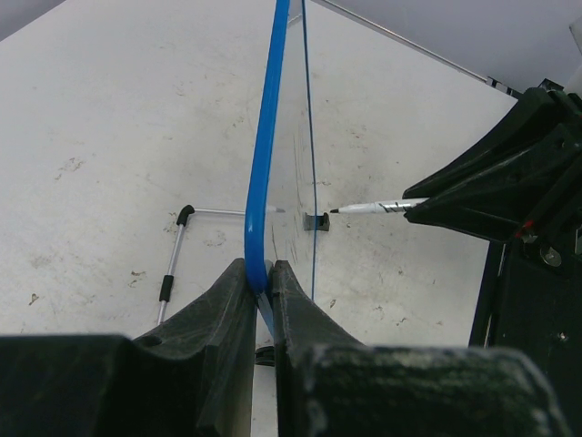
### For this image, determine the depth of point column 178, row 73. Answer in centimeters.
55.3 centimeters.

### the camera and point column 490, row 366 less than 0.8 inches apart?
No.

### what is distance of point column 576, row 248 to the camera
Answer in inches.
21.4 inches.

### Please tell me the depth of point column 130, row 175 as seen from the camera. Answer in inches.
17.9 inches.

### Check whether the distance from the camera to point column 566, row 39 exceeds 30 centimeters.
Yes.

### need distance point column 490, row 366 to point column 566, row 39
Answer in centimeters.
83.0 centimeters.

